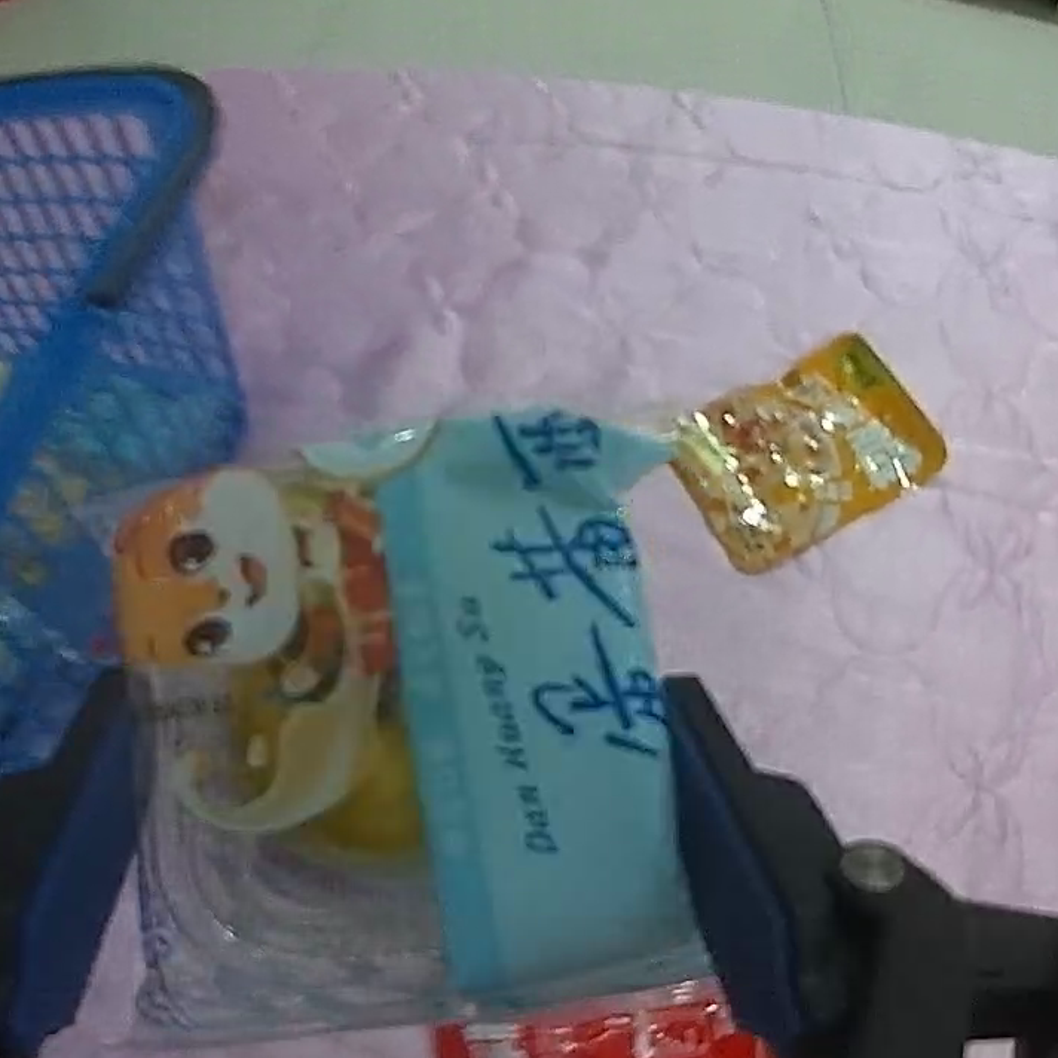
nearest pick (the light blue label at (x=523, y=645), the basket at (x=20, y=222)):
the light blue label
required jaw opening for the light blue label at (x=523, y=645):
3.0 cm
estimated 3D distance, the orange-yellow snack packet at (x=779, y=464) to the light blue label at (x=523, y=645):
21.1 cm
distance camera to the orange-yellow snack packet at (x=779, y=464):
28.4 cm
